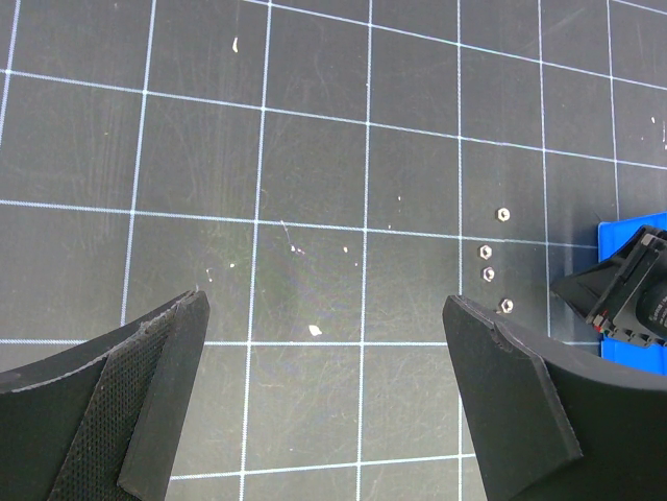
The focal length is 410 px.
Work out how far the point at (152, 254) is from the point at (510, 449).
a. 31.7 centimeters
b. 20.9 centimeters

a.

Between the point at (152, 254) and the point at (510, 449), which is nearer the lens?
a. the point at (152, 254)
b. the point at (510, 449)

b.

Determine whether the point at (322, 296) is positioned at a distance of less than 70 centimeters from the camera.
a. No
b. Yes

b.

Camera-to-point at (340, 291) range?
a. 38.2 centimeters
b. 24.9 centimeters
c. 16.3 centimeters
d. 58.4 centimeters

a.

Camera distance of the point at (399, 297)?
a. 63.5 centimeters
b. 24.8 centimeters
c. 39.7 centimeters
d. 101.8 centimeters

c.

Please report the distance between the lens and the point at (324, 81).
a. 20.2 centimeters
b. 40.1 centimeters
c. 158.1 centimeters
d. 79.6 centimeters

b.

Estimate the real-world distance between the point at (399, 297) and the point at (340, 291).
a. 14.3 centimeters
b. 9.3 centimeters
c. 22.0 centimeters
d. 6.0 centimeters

d.

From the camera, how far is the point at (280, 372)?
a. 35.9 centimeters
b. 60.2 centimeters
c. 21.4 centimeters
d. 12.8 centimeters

a.

